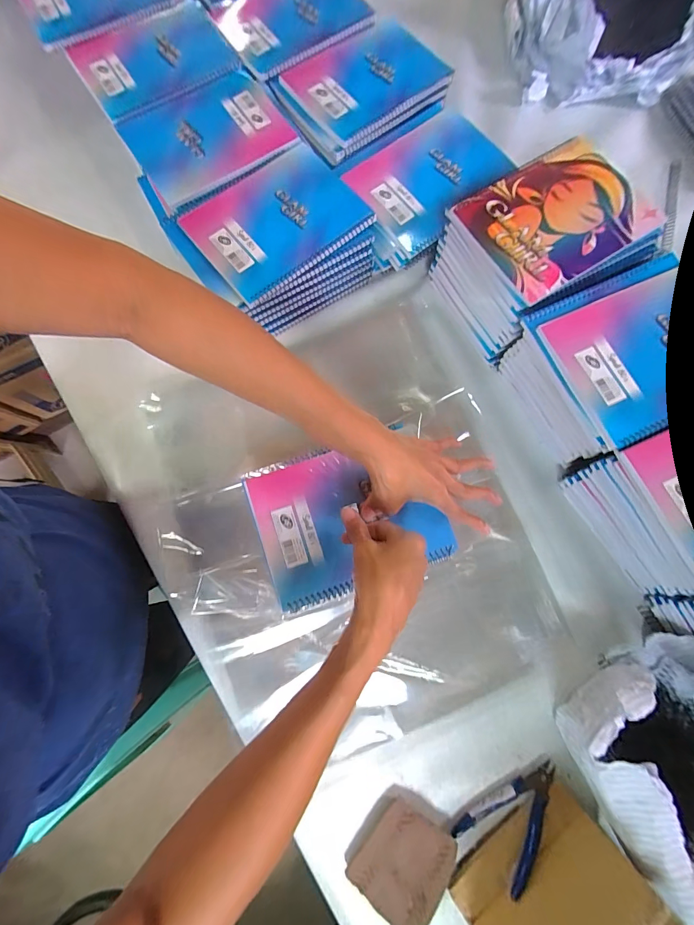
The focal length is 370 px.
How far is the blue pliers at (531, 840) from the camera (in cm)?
38.1
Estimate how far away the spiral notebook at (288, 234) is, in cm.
45.5
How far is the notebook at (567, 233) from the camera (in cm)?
41.7
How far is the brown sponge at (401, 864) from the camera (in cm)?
37.5
